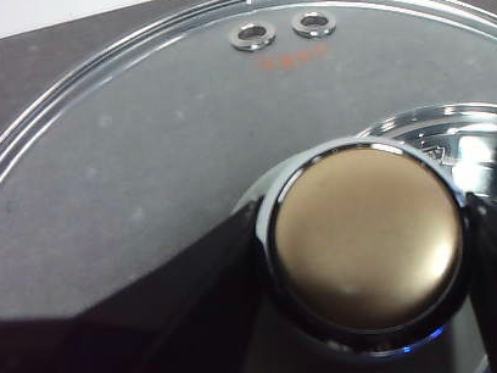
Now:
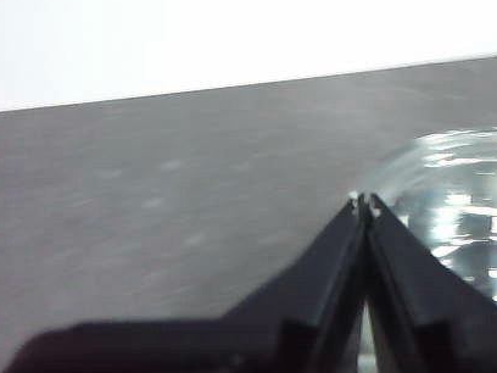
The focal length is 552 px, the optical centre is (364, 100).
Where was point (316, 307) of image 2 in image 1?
on the gripper
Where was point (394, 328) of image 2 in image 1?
on the gripper
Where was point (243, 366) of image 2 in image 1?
on the gripper
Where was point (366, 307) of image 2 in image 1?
on the gripper
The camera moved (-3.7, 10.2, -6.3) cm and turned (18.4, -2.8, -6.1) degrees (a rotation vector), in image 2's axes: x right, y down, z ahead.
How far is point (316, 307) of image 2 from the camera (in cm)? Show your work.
Match in image 1: it moves with the camera, so can't triangulate
Estimated depth ≈ 8.1 cm
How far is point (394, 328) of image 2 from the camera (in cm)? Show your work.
Match in image 1: it moves with the camera, so can't triangulate
Estimated depth ≈ 8.7 cm
